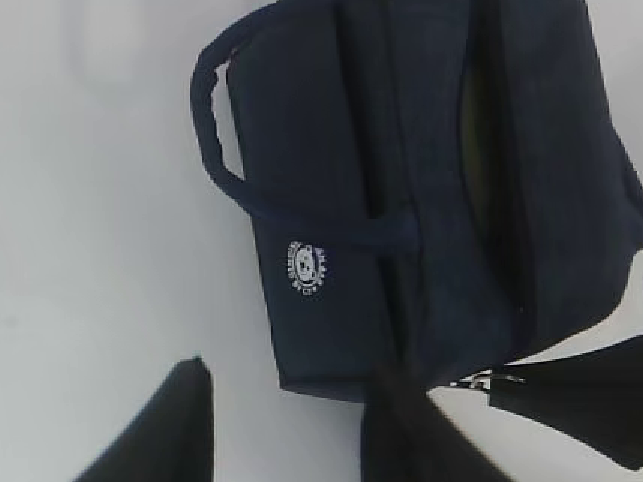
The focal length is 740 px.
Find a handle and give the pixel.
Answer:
(206, 120)

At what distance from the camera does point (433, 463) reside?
8.7 centimetres

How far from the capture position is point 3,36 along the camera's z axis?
0.381 metres

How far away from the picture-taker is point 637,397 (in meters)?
0.280

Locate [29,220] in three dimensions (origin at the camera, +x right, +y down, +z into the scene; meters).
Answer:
(-0.150, -0.010, 0.370)

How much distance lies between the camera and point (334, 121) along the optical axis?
0.963 ft

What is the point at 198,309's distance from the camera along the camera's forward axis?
39.3 centimetres

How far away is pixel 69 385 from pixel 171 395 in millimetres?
285

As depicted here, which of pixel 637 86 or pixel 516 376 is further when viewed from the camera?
pixel 637 86

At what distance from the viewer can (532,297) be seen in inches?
10.81

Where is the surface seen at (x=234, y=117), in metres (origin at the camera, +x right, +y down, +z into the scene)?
(-0.048, -0.068, 0.399)

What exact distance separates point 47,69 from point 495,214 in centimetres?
25.0

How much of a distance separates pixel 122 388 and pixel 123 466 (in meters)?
0.301

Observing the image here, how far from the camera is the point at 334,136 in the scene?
29.4 centimetres

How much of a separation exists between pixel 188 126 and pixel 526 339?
220 mm

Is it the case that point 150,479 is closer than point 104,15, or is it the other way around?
point 150,479

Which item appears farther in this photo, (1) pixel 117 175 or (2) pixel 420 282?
(1) pixel 117 175

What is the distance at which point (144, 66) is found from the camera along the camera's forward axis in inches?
15.88
